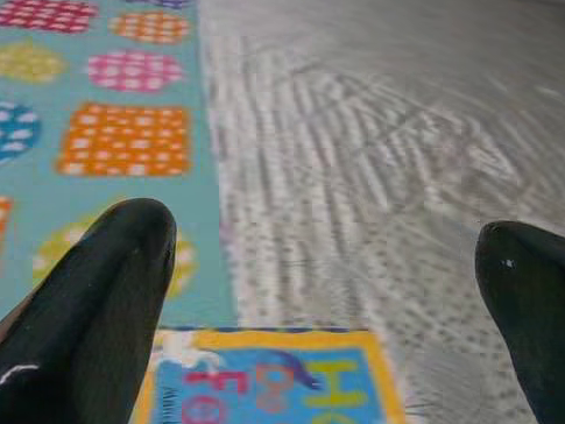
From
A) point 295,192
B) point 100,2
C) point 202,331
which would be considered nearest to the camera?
point 202,331

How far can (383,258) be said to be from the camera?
453mm

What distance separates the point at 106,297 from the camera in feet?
0.224

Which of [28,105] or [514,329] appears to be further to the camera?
[28,105]

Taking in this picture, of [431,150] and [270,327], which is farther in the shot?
[431,150]

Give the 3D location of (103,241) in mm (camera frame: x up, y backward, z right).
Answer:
(-5, -79, -30)

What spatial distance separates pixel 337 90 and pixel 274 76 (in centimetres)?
9.7

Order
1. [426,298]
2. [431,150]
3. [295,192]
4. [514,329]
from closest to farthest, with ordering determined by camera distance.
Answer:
[514,329], [426,298], [295,192], [431,150]

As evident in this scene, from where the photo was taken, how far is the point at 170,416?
0.298m

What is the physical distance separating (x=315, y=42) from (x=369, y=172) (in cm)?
38.8

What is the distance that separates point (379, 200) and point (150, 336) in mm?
448

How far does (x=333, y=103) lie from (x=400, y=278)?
32.8 centimetres

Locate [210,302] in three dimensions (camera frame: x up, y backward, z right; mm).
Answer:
(-71, -379, -57)

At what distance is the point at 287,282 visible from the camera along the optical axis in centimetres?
41.2

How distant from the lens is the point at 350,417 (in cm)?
32.1

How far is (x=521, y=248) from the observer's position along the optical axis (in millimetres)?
84

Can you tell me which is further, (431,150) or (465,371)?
(431,150)

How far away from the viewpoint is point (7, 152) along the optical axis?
0.477 meters

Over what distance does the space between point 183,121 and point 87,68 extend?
0.562ft

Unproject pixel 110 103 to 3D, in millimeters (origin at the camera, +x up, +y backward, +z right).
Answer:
(131, -572, -206)

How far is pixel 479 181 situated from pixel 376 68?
12.37 inches

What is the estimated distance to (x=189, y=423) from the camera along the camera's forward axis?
297 mm

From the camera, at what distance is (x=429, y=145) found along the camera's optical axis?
0.633m
